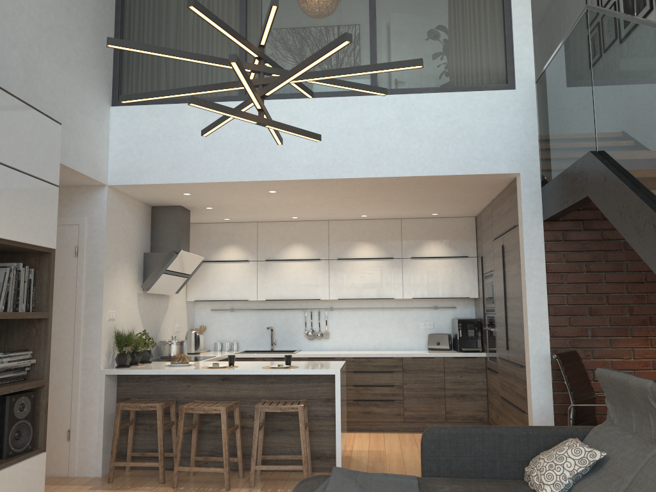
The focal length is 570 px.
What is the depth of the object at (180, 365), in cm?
500.7
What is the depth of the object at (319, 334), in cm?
692.7
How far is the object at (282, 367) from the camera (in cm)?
472.5
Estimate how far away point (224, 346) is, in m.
6.905
